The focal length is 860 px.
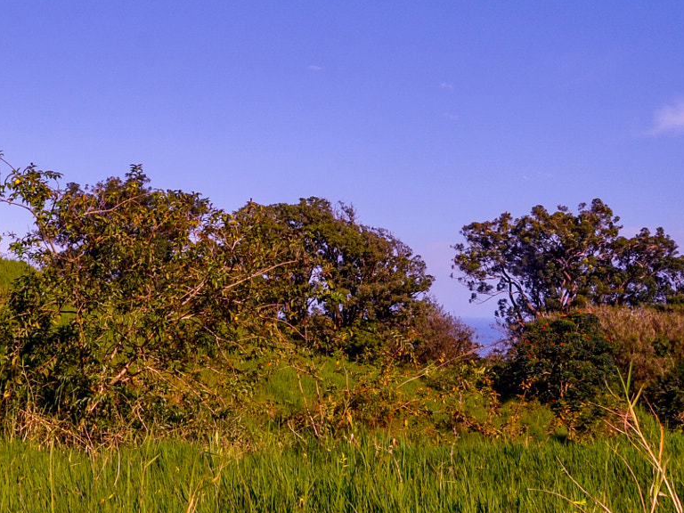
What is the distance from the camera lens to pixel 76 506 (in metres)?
3.97

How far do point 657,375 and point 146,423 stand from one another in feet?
59.5

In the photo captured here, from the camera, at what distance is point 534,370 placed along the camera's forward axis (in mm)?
21437

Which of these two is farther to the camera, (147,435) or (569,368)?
(569,368)

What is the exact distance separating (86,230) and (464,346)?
4.01 m

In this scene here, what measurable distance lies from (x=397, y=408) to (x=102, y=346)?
10.3ft

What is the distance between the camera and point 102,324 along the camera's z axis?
8.26 m

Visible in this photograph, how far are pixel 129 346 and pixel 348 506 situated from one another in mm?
4749

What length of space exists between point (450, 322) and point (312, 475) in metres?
29.2

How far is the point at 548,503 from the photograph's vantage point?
4.57 m

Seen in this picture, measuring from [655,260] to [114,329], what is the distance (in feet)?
129

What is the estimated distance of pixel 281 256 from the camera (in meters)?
9.54

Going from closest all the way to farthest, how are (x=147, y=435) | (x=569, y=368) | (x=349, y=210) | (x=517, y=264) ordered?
(x=147, y=435) → (x=569, y=368) → (x=349, y=210) → (x=517, y=264)

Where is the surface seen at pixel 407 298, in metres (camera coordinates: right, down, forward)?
(1.92, 1.34, 28.34)

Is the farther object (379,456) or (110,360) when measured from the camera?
(110,360)

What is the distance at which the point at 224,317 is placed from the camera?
9.32m

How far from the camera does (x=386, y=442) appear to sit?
6554 millimetres

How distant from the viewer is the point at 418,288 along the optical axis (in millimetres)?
28878

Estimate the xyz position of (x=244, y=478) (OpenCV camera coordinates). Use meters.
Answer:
(-0.53, 1.18, 4.59)

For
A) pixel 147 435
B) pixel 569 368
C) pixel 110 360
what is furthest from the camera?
pixel 569 368

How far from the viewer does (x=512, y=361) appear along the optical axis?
2381cm

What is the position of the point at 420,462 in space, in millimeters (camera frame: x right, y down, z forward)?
(439, 1242, 5420)

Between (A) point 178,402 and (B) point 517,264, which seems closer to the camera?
(A) point 178,402
